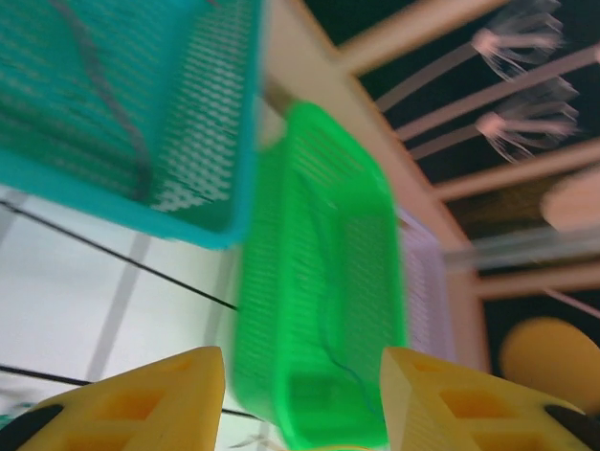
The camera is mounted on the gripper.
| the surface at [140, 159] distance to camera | 0.348 metres. |
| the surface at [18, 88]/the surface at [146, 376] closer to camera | The surface at [146, 376]. |
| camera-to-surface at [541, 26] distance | 0.449 metres. |
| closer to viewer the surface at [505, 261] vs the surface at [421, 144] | The surface at [421, 144]. |
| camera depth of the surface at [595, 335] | 0.716 metres. |
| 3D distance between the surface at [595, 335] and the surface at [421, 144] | 0.504 metres. |
